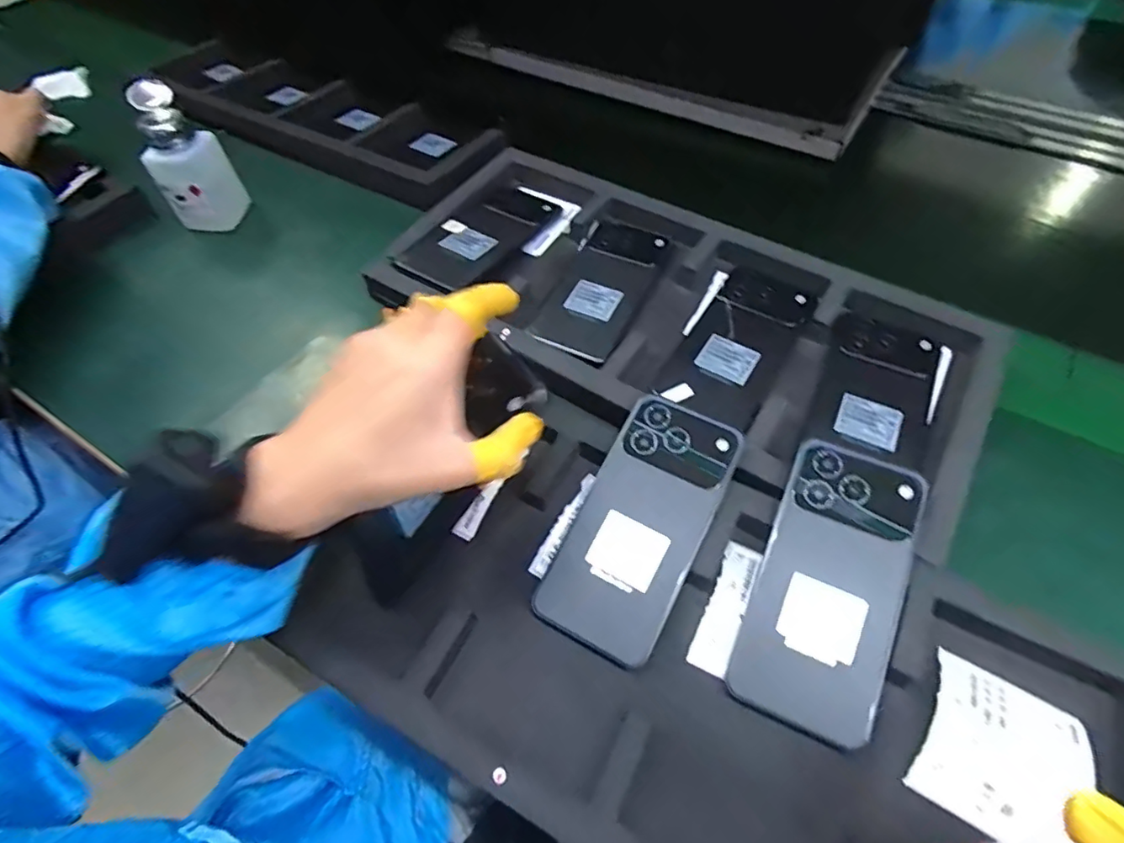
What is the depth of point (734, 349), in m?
0.45
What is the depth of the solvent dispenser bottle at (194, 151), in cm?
55.3
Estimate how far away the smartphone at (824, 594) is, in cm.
33.1
